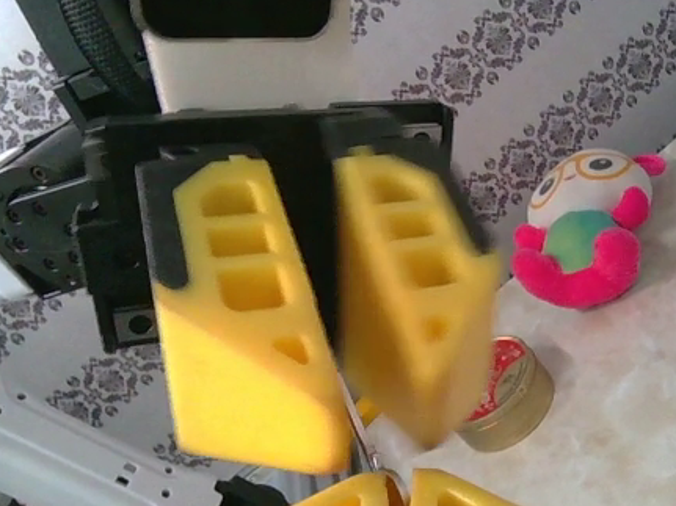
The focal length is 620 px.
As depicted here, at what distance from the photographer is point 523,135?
715 mm

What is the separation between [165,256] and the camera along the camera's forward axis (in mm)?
110

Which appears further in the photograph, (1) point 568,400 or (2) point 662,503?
(1) point 568,400

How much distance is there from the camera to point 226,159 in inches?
5.33

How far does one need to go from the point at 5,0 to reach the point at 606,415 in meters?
0.643

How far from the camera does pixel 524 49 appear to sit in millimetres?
687

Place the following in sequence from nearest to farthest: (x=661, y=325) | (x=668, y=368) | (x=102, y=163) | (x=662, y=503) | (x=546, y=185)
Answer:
(x=102, y=163) < (x=662, y=503) < (x=668, y=368) < (x=661, y=325) < (x=546, y=185)

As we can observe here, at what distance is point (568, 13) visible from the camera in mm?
680

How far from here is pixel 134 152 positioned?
0.471ft

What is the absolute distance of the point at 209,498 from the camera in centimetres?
43.7

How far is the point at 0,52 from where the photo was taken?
0.615m

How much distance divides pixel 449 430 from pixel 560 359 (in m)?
0.470

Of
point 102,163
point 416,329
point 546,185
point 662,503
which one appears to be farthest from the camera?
point 546,185

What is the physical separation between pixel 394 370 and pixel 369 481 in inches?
1.13

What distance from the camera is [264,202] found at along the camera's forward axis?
0.405 feet

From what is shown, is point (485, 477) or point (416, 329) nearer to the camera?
point (416, 329)

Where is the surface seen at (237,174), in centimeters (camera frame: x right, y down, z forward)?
(-2.0, -1.6, 12.9)

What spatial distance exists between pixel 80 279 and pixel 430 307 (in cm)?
19.1

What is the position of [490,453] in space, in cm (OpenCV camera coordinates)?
(12.8, 16.9, 50.6)

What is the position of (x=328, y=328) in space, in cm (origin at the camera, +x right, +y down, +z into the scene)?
(-0.2, 2.0, 16.3)

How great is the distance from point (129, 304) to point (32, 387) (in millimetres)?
641

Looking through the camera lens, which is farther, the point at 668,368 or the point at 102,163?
the point at 668,368

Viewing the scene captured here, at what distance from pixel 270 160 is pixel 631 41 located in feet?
2.260
